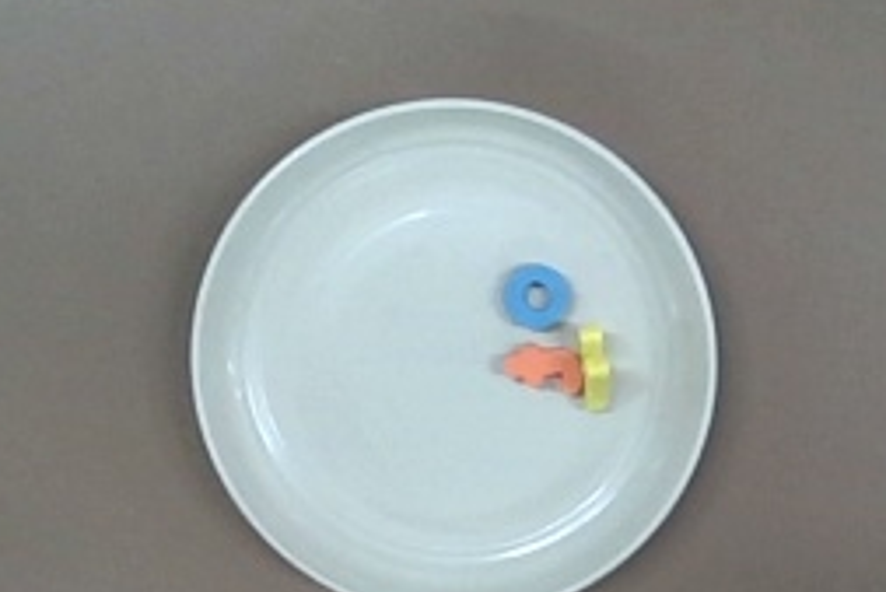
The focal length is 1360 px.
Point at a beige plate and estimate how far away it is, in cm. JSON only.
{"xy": [348, 387], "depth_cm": 53.4}
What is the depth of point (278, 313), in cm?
52.5
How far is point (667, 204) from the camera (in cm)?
52.4
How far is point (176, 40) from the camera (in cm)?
51.6
